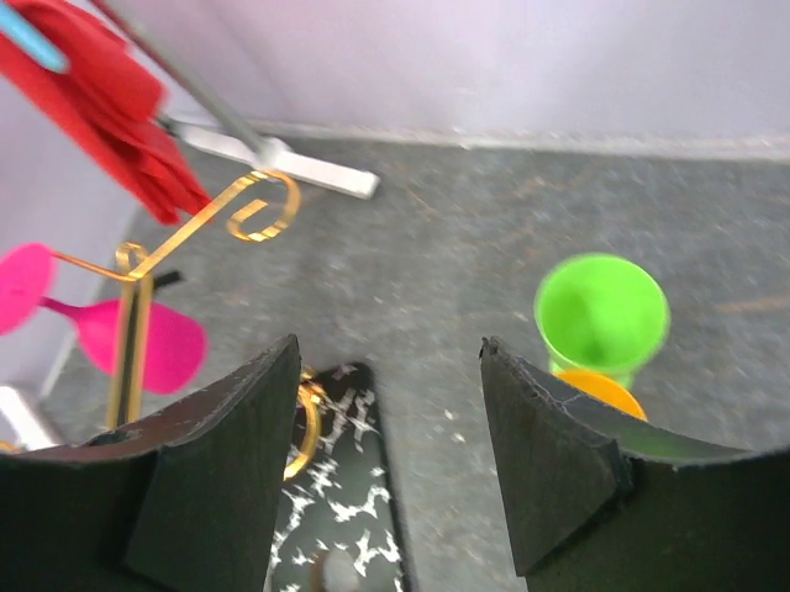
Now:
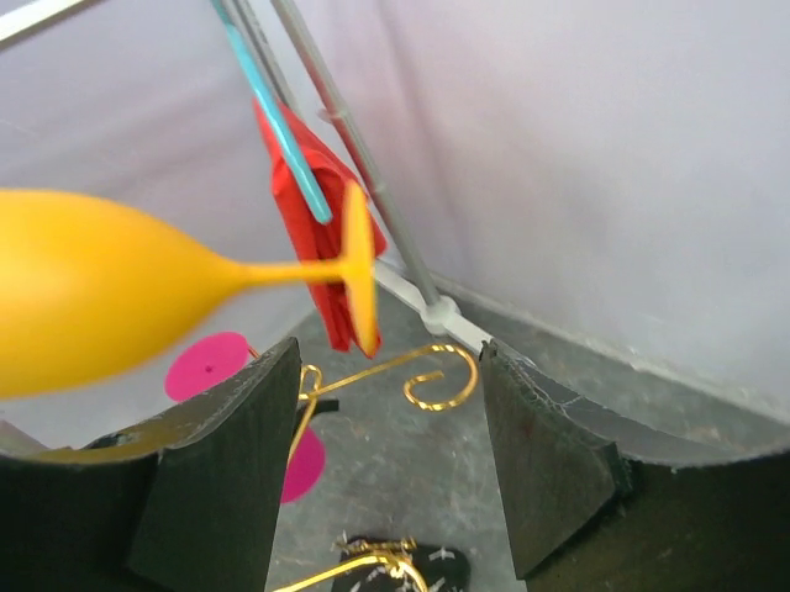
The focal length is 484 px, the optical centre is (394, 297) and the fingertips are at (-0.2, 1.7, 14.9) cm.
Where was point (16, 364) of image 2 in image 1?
out of view
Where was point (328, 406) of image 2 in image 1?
[170, 278]
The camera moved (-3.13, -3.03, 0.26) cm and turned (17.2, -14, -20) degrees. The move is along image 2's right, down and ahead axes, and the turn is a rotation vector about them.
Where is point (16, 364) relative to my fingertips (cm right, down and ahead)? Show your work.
Match in image 1: out of view, so can't triangulate
Estimated depth ~ 15.4 cm
Right of the camera ~ -12.2 cm
Down from the camera ~ 2.2 cm
From the fingertips = (right, down, depth) - fingertips = (-12.2, 2.2, 15.4) - (-0.2, 1.7, 14.9) = (-12.0, 0.5, 0.5) cm
Between the fingers? no
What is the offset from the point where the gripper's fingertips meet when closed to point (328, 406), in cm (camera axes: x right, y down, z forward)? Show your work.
Match in image 1: (170, 278)
Lens distortion: small
Without the rotation = (170, 278) rotated by (-17.2, 14, 20) degrees = (292, 367)
Disparity in y = 367 - 406 = -39 px
Pixels from centre = 367 - 297 = 70 px
Depth = (focal length * move down - pixels from centre * move ahead) / disparity = (484 * (-3.03) - 70 * 0.26) / (-39) = (-1466.52 - 18.2) / (-39) = -1484.72 / (-39) = 38.1 cm
Right of the camera = (x - centre x) * depth / focal length = (328 - 394) * 38.1 / 484 = -5.2 cm
Down from the camera = (y - centre y) * depth / focal length = (406 - 297) * 38.1 / 484 = 8.6 cm
From the fingertips = (right, down, depth) - fingertips = (-5.2, 8.6, 38.1) - (-0.2, 1.7, 14.9) = (-5.0, 6.9, 23.2) cm
Between the fingers? no
